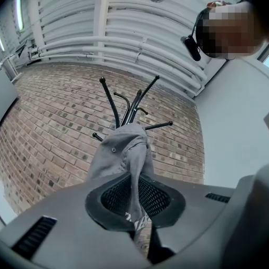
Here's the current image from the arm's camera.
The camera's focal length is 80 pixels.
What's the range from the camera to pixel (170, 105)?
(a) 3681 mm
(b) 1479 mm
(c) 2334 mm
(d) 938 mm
d

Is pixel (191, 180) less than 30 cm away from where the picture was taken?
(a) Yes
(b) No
b

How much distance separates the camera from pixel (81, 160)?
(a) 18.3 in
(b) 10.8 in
a

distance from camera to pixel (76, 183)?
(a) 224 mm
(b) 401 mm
b

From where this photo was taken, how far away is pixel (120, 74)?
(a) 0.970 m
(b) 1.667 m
a

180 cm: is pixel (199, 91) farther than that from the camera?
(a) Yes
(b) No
b

